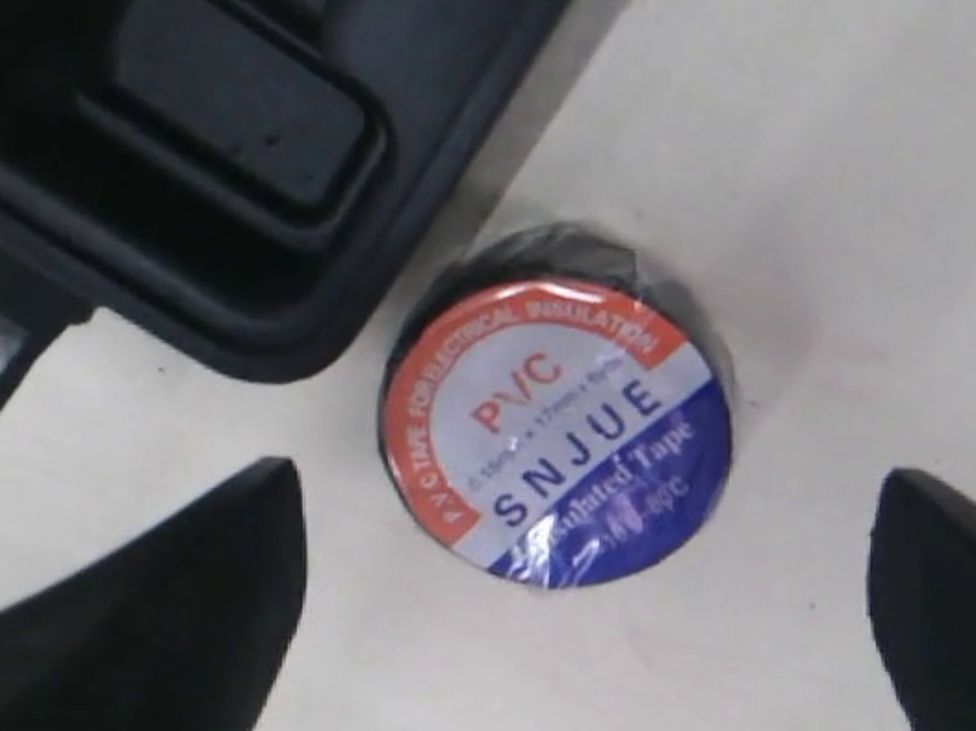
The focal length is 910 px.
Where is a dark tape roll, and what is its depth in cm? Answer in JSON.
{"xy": [559, 431], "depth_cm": 13.5}
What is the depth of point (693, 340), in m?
0.128
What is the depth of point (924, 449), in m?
0.149
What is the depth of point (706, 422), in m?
0.131
